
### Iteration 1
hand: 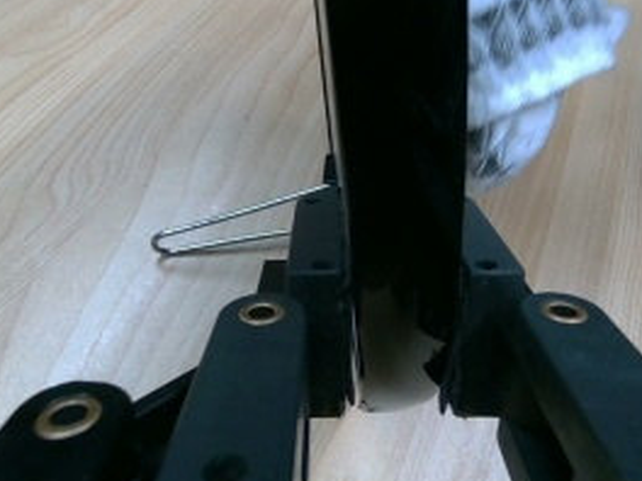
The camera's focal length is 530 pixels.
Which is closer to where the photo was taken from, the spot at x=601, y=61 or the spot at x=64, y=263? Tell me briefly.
The spot at x=601, y=61 is in front.

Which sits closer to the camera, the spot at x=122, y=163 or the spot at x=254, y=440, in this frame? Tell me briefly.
The spot at x=254, y=440 sits closer.

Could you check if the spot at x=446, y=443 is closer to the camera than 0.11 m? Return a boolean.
False


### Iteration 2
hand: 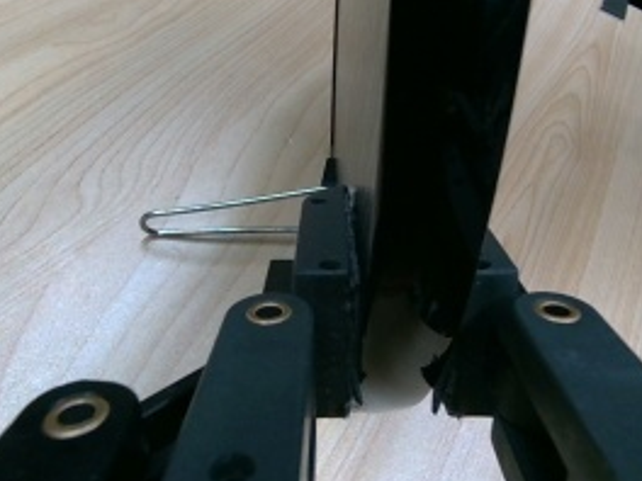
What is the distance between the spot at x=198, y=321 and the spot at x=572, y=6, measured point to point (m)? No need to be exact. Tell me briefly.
It's about 0.39 m.

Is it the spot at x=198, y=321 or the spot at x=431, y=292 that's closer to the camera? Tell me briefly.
Should be the spot at x=431, y=292.

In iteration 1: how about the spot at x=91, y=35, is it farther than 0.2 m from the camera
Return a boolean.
True


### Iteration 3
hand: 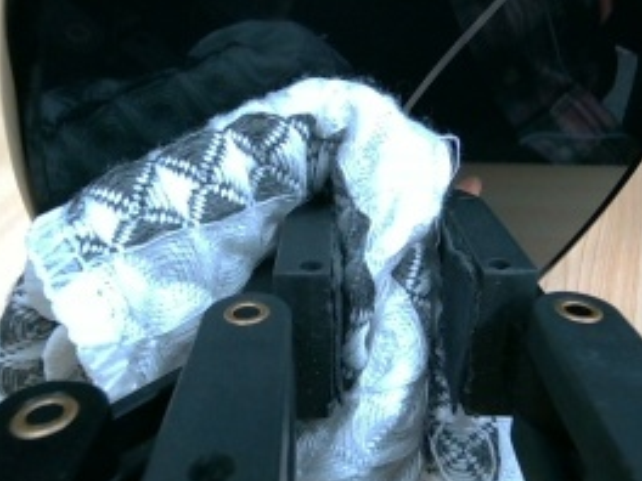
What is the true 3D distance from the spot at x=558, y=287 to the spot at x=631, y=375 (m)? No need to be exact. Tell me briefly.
About 0.19 m, straight-line.


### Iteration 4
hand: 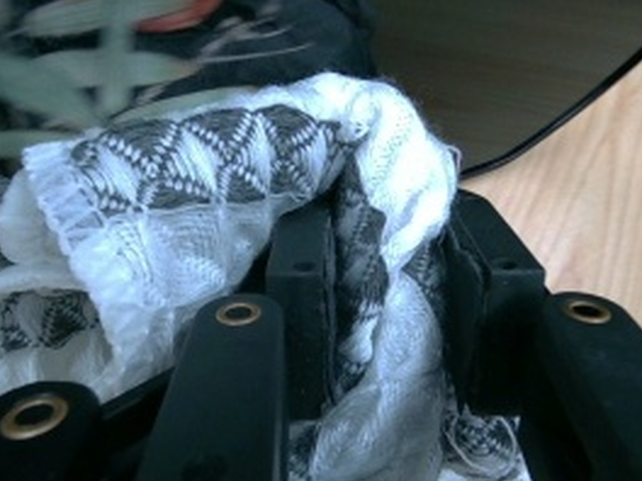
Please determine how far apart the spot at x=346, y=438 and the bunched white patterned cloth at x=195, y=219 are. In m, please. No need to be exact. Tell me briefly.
Around 0.04 m, point to point.

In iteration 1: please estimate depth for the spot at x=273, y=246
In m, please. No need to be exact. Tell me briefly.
The spot at x=273, y=246 sits about 0.22 m away.

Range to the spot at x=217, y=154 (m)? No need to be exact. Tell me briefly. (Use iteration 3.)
0.08 m, roughly.

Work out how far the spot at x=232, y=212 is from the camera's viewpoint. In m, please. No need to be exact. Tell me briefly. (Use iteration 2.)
Maybe 0.22 m.

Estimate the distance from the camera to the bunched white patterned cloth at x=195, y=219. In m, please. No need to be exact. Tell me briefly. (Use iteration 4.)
The depth is 0.08 m.

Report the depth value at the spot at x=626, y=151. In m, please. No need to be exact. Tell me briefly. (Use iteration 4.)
0.16 m from the camera.

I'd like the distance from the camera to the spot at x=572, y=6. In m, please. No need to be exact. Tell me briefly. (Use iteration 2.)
It's 0.41 m away.

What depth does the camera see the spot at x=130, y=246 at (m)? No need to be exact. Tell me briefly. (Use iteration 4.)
It's roughly 0.08 m from the lens.

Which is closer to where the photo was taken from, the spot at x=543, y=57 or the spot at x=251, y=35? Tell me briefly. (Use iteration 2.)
The nearer one is the spot at x=251, y=35.

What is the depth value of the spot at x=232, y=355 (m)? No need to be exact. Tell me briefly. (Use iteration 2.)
Somewhere near 0.07 m.

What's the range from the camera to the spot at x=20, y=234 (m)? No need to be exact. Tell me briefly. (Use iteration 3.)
I'd estimate 0.21 m.

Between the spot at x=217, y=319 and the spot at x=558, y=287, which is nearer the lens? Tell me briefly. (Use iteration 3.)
The spot at x=217, y=319 is nearer.

